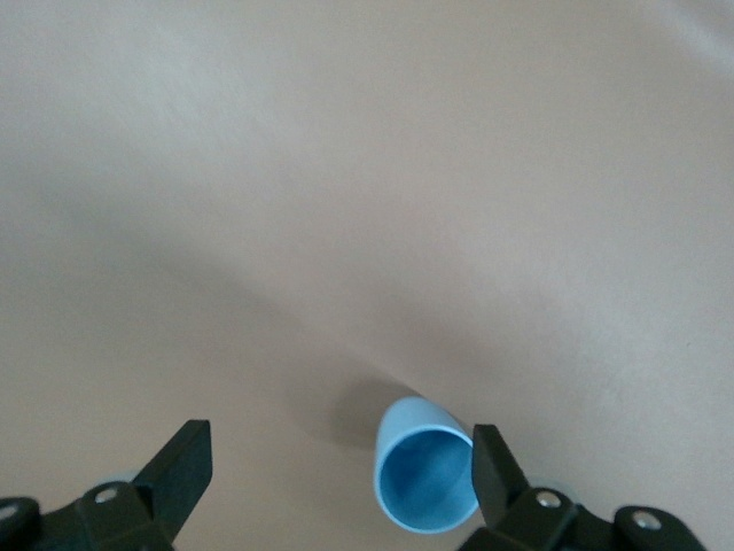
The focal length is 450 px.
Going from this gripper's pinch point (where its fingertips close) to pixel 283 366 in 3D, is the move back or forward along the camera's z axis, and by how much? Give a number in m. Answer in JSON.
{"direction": "forward", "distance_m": 0.233}

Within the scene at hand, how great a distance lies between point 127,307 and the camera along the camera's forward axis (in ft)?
1.28

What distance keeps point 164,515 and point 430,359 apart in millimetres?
304

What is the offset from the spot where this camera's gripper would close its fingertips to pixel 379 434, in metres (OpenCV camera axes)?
(0.017, 0.068, 0.212)

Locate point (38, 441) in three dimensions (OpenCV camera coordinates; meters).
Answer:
(-0.298, 0.144, 0.395)

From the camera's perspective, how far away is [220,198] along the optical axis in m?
0.39

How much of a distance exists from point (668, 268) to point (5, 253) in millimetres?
591

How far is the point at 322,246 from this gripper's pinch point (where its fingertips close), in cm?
24.8

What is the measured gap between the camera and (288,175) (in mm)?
388

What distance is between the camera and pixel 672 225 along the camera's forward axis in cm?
39.9

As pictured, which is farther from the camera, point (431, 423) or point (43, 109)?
point (43, 109)

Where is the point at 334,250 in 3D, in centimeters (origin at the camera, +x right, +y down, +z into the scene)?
(-3.2, -2.6, 39.3)

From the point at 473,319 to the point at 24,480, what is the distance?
0.43 m

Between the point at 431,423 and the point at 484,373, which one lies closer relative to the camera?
the point at 431,423

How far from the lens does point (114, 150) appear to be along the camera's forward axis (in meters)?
0.38

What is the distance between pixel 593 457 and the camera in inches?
16.09

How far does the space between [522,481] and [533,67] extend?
1.239 ft

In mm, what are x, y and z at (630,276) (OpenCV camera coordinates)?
(236, -4, 401)

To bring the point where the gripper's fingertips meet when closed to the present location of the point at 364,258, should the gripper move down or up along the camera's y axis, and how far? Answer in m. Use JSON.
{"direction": "up", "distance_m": 0.081}

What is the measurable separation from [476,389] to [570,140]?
23.8cm

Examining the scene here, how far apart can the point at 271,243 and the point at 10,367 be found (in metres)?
0.26

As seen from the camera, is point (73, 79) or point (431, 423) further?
point (73, 79)

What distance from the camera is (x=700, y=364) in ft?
1.33

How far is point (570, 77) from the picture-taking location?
0.39 meters

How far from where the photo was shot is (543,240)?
39.7 cm
